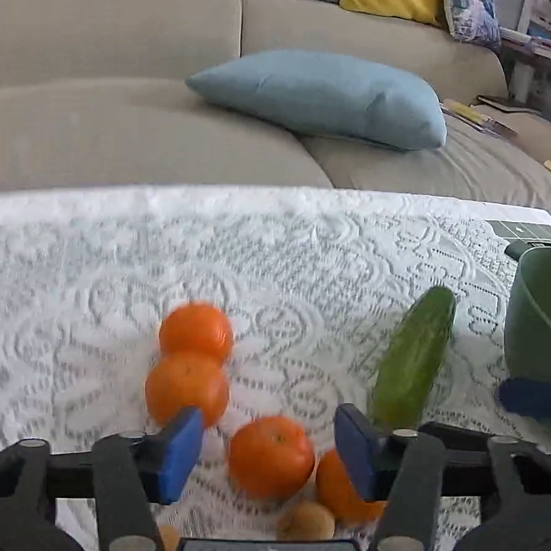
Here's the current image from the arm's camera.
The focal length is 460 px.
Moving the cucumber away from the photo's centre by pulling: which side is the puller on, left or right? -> right
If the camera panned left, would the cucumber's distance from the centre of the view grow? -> yes
